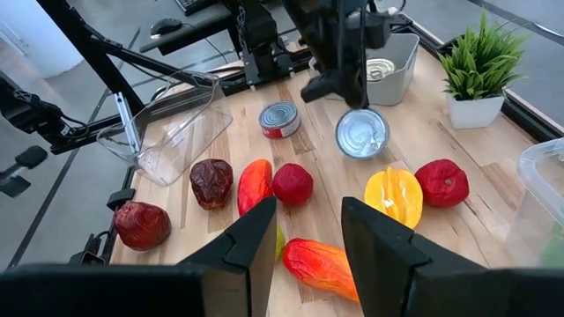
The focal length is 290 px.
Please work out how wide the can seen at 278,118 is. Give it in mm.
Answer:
76
